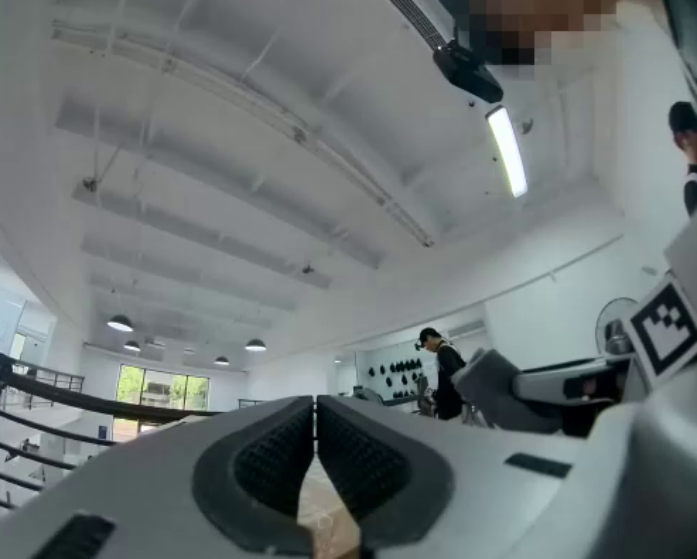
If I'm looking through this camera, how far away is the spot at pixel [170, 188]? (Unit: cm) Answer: about 223.0 centimeters
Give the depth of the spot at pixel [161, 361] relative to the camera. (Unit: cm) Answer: about 447.0 centimeters
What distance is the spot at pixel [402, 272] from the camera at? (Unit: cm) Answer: about 403.0 centimeters
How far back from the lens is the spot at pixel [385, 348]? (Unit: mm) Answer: about 5725 millimeters
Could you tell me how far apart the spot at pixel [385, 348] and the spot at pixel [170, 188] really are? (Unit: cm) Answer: about 589.1 centimeters
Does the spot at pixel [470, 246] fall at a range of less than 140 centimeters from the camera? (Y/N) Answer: N
